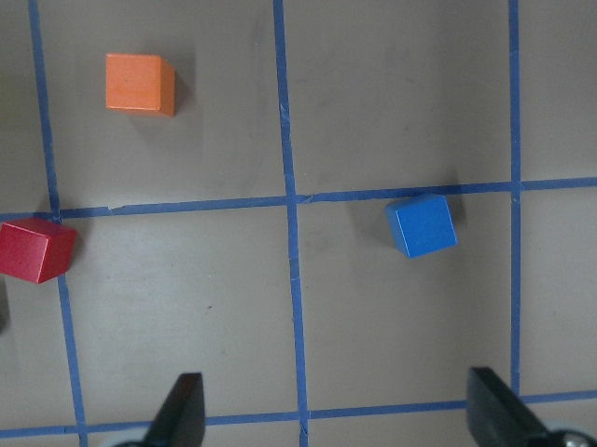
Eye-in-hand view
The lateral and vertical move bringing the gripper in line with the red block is 0.261 meters left and 0.009 meters up.
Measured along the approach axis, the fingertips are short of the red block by 0.248 meters.
